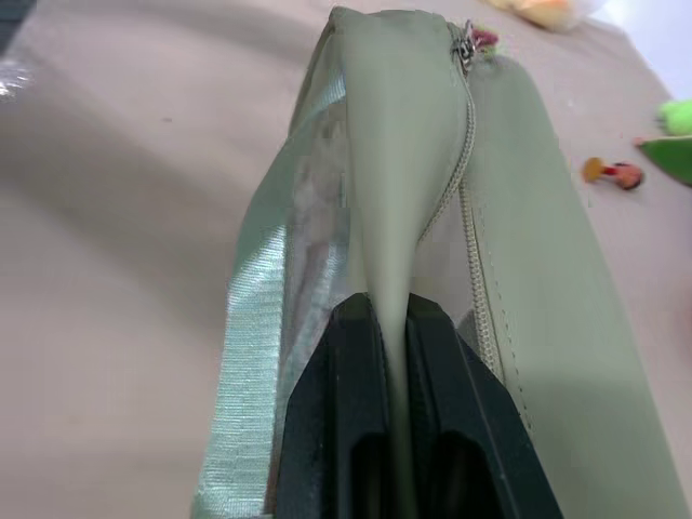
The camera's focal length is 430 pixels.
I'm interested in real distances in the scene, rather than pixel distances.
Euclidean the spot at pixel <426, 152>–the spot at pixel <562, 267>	4 centimeters
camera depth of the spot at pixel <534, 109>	14 centimeters
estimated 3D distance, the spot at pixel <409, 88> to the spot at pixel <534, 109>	6 centimeters
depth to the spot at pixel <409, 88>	11 centimeters
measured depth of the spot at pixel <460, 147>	11 centimeters
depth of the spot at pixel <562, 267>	10 centimeters
